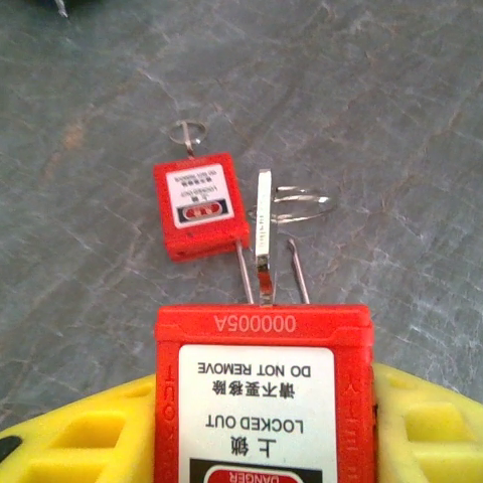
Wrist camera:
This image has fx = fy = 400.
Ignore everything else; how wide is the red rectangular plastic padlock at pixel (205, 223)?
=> I'd put it at 3.7 cm.
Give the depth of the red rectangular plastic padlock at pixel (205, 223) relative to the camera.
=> Estimated at 17.9 cm.
